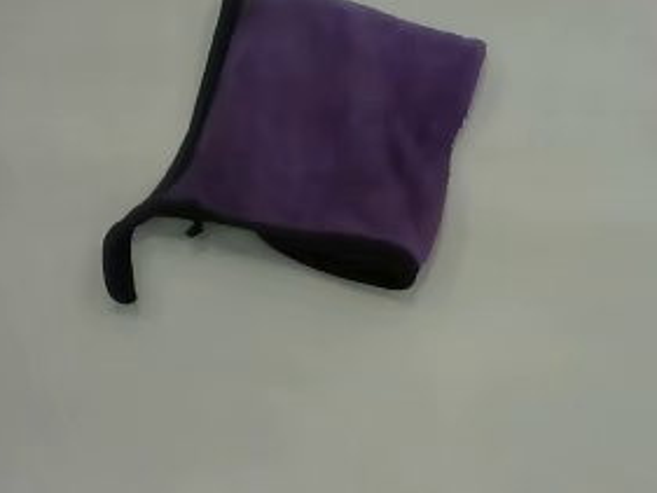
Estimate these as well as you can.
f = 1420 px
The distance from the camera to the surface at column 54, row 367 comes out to 21 in.
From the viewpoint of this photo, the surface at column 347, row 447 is 20 in away.
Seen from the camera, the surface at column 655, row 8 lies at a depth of 24 in.
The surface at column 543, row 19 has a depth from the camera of 24 in.
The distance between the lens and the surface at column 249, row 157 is 22 in.
